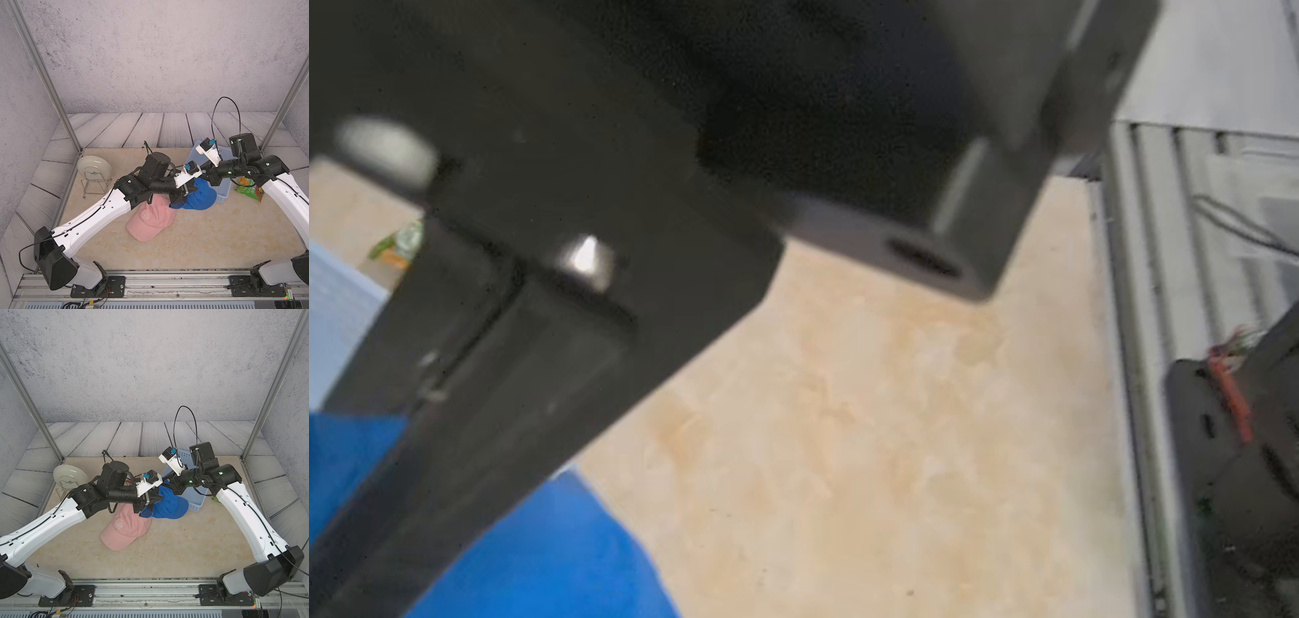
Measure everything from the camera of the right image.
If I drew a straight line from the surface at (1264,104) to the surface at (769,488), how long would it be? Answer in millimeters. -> around 424 mm
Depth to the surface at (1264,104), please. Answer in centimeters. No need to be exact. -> around 63 cm
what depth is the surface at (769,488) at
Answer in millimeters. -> around 457 mm
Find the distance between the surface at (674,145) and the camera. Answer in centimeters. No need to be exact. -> around 7 cm
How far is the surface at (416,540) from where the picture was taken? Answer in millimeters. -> around 77 mm
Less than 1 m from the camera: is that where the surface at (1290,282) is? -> yes
